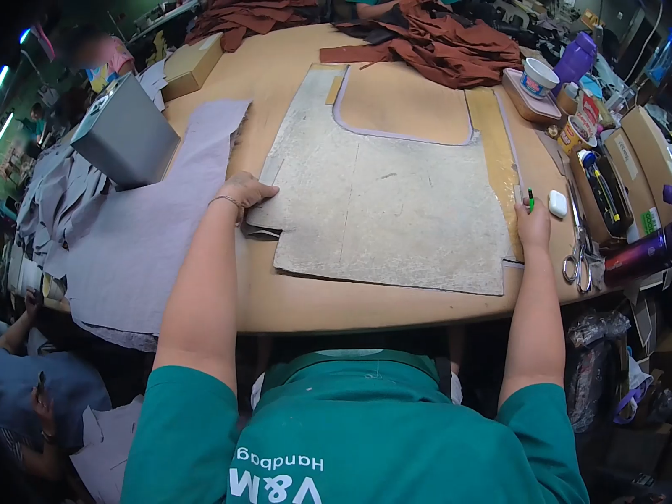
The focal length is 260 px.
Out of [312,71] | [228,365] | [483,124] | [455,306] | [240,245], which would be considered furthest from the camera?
[312,71]

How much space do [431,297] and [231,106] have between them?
533mm

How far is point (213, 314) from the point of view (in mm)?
227

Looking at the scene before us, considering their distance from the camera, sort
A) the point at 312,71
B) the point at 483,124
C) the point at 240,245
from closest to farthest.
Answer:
the point at 240,245 → the point at 483,124 → the point at 312,71

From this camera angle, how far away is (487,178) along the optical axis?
0.39 meters

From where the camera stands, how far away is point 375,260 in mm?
364

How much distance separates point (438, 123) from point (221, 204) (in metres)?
0.42

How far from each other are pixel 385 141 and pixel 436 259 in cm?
22.6

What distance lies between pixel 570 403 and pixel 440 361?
410 millimetres

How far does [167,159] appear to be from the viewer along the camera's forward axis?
458mm

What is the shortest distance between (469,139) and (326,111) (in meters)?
0.28

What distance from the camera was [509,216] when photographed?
14.40 inches

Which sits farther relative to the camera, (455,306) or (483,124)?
(483,124)

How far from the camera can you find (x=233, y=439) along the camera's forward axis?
0.15 metres

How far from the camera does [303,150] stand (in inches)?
16.57

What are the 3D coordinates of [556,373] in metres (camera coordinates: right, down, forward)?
(0.272, 0.153, 0.208)

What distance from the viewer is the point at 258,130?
0.47 metres

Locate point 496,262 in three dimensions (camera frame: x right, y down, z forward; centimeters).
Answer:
(24.7, 1.6, 34.3)

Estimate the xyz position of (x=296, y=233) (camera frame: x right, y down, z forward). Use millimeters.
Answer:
(-59, -27, 379)

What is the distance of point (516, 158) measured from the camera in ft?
1.32

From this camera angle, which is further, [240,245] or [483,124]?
[483,124]

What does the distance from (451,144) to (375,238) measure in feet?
0.80
